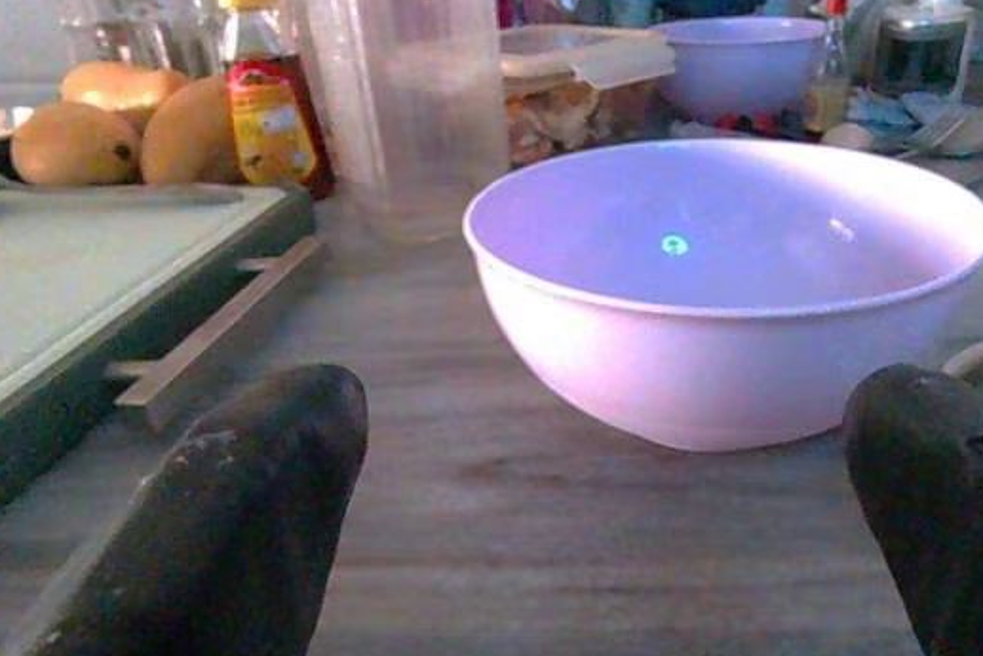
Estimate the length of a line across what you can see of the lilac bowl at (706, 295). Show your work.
Actual span ≈ 10.8 cm
Endpoints: (485, 295), (961, 295)
Span in the image = 961 - 485 = 476 px
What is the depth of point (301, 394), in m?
0.085
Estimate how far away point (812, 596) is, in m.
0.168
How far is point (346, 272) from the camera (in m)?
0.342
